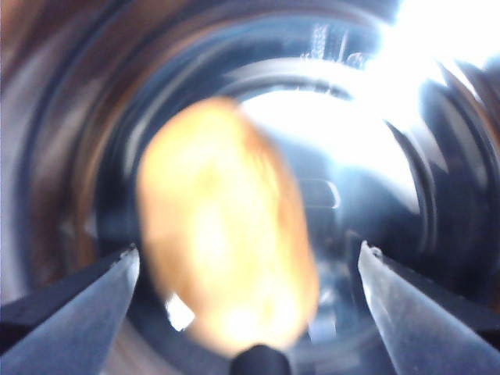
[request] Is the blurred oval orange-brown potato at (222, 226) sitting left or right of the fingertips?
[reply] left
